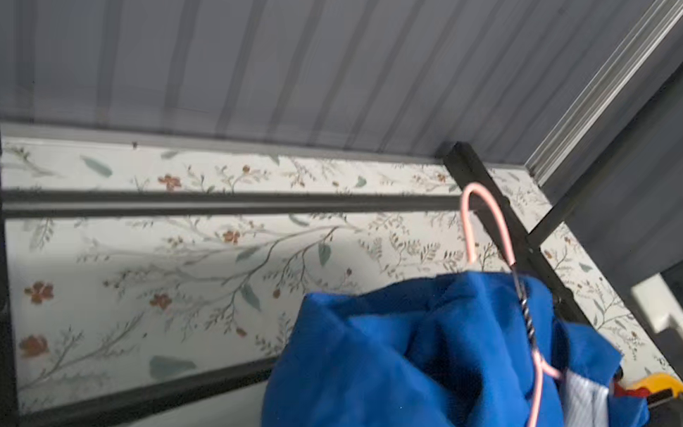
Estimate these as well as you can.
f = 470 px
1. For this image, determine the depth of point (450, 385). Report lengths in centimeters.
roughly 20.8 cm
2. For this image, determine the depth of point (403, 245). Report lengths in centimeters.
roughly 56.2 cm
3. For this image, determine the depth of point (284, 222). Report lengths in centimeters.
roughly 51.1 cm
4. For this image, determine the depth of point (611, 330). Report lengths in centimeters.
roughly 61.9 cm
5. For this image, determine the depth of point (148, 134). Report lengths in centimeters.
roughly 55.1 cm
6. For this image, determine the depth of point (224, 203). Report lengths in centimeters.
roughly 45.3 cm
